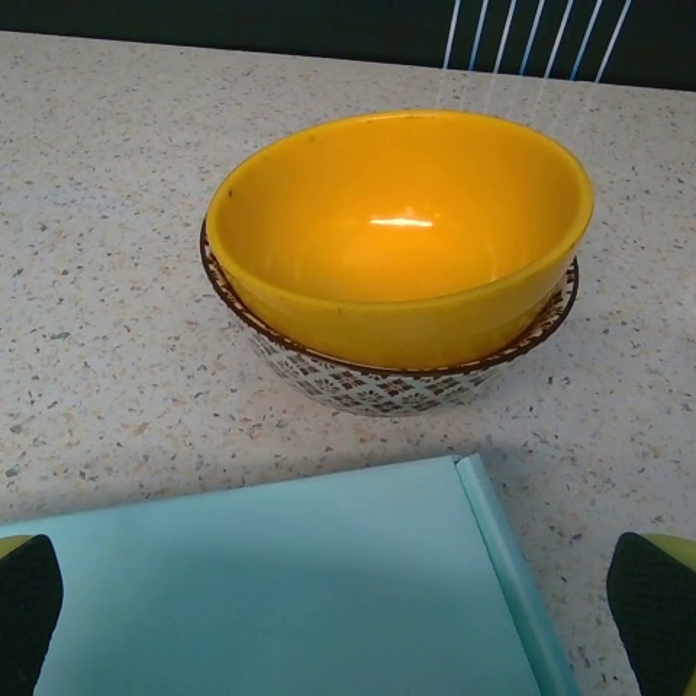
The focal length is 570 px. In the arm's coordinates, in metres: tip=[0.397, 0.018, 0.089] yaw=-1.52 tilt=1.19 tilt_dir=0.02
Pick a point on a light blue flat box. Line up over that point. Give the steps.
Light blue flat box: at (251, 595)
Spot straight below the gripper: (323, 633)
Error right in the picture ≈ -0.016 m
Error up in the picture ≈ 0.008 m
Picture right, in the arm's axes = (cos(yaw), sin(yaw)) = (cos(-1.52), sin(-1.52)) = (0.051, -0.999)
Picture up, in the arm's axes = (-sin(yaw), cos(yaw)) = (0.999, 0.051)
Move = error right · picture right + error up · picture up = -0.016 · (0.051, -0.999) + 0.008 · (0.999, 0.051) = (0.007, 0.016) m
Target = tip + move = (0.397, 0.018) + (0.007, 0.016) = (0.404, 0.034) m
Length of the move = √(0.007² + 0.016²) = 0.017 m
Lined up already (within 0.02 m)? 0.017 < 0.02, so yes
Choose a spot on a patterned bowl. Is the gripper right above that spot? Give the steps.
Patterned bowl: at (396, 380)
Spot straight below the gripper: (323, 633)
Error right in the picture ≈ 0.019 m
Error up in the picture ≈ 0.056 m
Picture right, in the arm's axes = (cos(yaw), sin(yaw)) = (cos(-1.52), sin(-1.52)) = (0.051, -0.999)
Picture up, in the arm's axes = (-sin(yaw), cos(yaw)) = (0.999, 0.051)
Move = error right · picture right + error up · picture up = 0.019 · (0.051, -0.999) + 0.056 · (0.999, 0.051) = (0.057, -0.016) m
Target = tip + move = (0.397, 0.018) + (0.057, -0.016) = (0.454, 0.002) m
Length of the move = √(0.057² + (-0.016)²) = 0.059 m
Lined up (within 0.02 m)? 0.059 ≥ 0.02, so no
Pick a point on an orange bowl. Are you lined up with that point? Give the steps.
Orange bowl: at (403, 232)
Spot straight below the gripper: (323, 633)
Error right in the picture ≈ 0.030 m
Error up in the picture ≈ 0.136 m
Picture right, in the arm's axes = (cos(yaw), sin(yaw)) = (cos(-1.52), sin(-1.52)) = (0.051, -0.999)
Picture up, in the arm's axes = (-sin(yaw), cos(yaw)) = (0.999, 0.051)
Move = error right · picture right + error up · picture up = 0.030 · (0.051, -0.999) + 0.136 · (0.999, 0.051) = (0.137, -0.023) m
Target = tip + move = (0.397, 0.018) + (0.137, -0.023) = (0.534, -0.005) m
Length of the move = √(0.137² + (-0.023)²) = 0.139 m
Lined up (within 0.02 m)? 0.139 ≥ 0.02, so no
